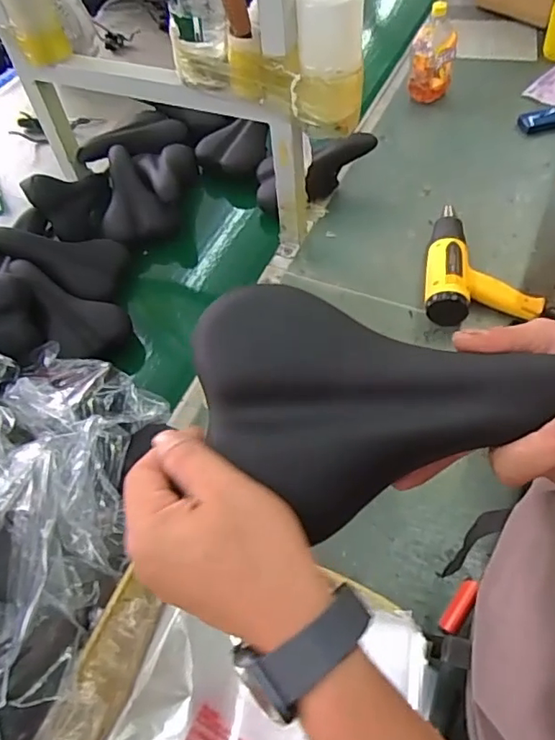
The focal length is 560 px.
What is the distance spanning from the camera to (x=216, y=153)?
125.6cm

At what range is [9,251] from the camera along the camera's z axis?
3.406 feet

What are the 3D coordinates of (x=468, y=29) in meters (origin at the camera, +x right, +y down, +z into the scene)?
(0.509, -0.907, 1.470)

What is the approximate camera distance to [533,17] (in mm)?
1486

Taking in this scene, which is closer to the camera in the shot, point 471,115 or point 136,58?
point 471,115

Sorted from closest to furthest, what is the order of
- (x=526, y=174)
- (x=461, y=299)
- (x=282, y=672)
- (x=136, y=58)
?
(x=282, y=672) → (x=461, y=299) → (x=526, y=174) → (x=136, y=58)

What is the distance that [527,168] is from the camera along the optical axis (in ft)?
3.806

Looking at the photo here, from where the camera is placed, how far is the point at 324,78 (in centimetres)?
81.6

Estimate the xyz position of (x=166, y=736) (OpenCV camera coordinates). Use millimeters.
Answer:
(-117, 386, 594)

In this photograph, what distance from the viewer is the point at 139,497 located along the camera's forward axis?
0.305m

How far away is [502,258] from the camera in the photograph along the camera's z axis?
1.040 meters

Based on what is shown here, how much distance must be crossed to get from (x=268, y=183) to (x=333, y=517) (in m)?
0.969

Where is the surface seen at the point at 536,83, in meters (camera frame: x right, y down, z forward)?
(0.623, -0.687, 1.328)

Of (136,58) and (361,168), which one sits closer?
(361,168)

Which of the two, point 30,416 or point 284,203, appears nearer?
point 30,416

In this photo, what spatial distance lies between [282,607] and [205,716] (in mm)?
440

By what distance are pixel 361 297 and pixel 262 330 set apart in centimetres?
69.1

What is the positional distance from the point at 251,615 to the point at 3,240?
0.976m

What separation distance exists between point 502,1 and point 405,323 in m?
1.102

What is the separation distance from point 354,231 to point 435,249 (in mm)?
188

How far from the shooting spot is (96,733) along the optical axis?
589 mm

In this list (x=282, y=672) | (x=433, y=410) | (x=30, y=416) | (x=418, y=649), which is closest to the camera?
(x=282, y=672)

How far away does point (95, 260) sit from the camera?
1.067 meters
